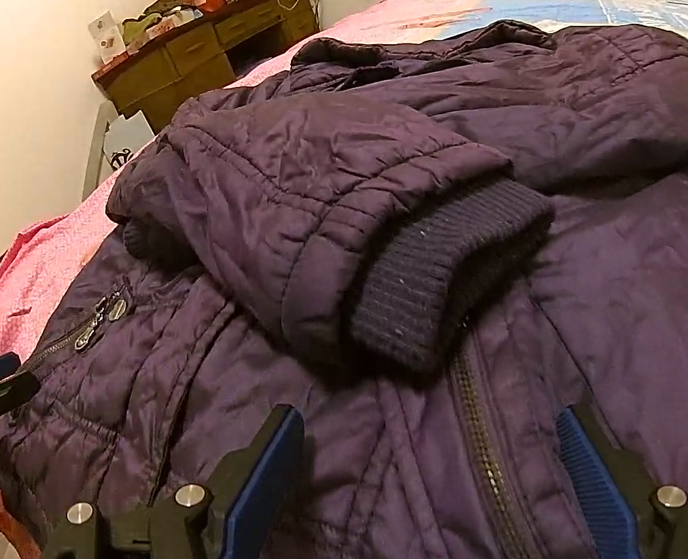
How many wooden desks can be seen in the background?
There is one wooden desk.

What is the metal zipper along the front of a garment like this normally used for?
It is used to fasten the garment closed or open it up.

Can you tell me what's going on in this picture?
A dark purple padded jacket is spread out on a bed with a pink cover, with gripper fingers in the foreground and a wooden desk in the background.

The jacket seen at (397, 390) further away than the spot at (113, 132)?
nope

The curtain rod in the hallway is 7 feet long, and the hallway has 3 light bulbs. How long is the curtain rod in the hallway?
The curtain rod is 7 feet long.

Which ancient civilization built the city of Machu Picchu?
The Inca

